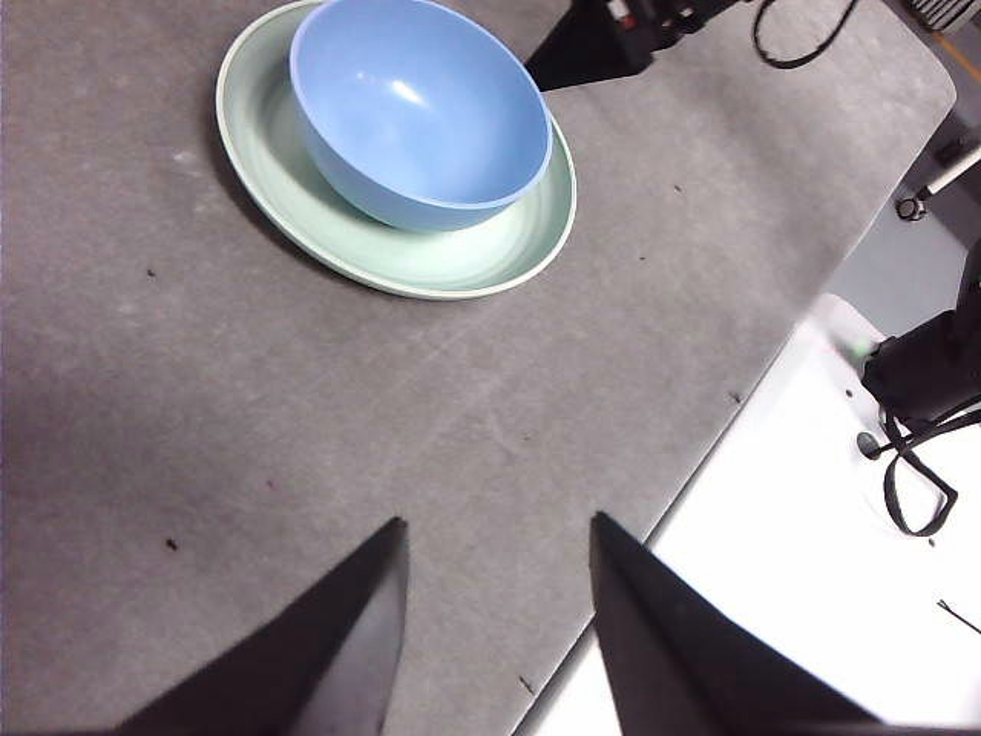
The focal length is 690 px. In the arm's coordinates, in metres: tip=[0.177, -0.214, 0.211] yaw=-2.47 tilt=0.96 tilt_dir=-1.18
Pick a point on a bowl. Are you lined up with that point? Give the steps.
Bowl: at (416, 109)
Spot straight below the gripper: (333, 680)
Offset right in the picture ≈ 0.007 m
Offset up in the picture ≈ 0.305 m
Picture right, in the arm's axes = (cos(yaw), sin(yaw)) = (cos(-2.47), sin(-2.47)) = (-0.783, -0.622)
Picture up, in the arm's axes = (-sin(yaw), cos(yaw)) = (0.622, -0.783)
Move = offset right * picture right + offset up * picture up = 0.007 * (-0.783, -0.622) + 0.305 * (0.622, -0.783) = (0.184, -0.243) m
Goal = tip + move = (0.177, -0.214) + (0.184, -0.243) = (0.361, -0.457) m
Length of the move = sqrt(0.184^2 + (-0.243)^2) = 0.305 m
Lined up (within 0.02 m)? 0.305 >= 0.02, so no
